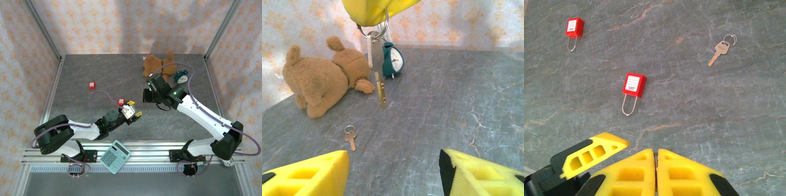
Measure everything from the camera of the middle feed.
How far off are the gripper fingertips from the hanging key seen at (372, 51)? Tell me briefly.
From the fingertips, the distance to the hanging key seen at (372, 51) comes to 6.6 cm.
